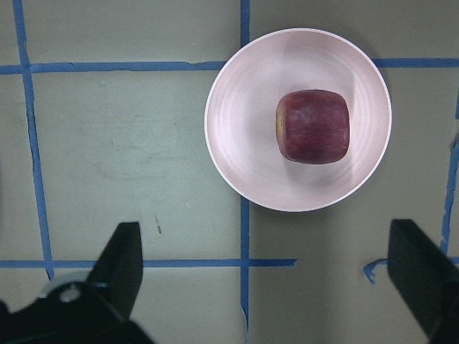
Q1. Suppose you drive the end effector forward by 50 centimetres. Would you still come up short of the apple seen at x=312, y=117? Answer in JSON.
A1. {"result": false}

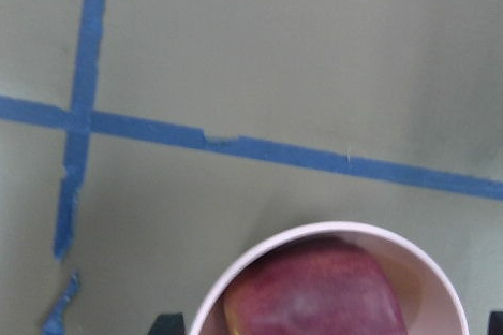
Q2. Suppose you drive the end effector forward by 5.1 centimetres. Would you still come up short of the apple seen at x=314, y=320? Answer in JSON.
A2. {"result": false}

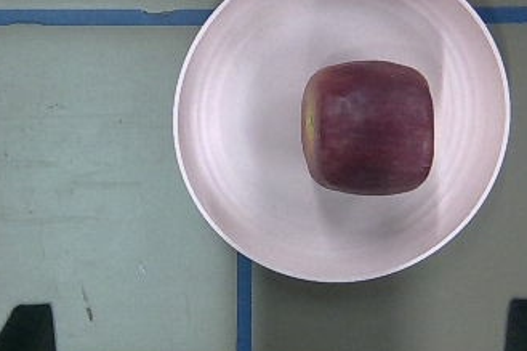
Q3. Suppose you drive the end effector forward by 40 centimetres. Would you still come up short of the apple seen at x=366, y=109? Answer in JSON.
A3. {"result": false}

